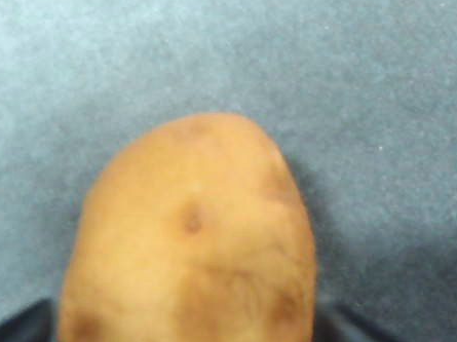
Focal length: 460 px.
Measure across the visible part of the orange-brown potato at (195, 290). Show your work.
Actual size ≈ 5.6 cm
Endpoints: (62, 290), (314, 290)
Apparent size = 314 - 62 = 252 px
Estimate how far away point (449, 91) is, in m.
0.133
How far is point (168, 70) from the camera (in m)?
0.149
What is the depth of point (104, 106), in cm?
15.0
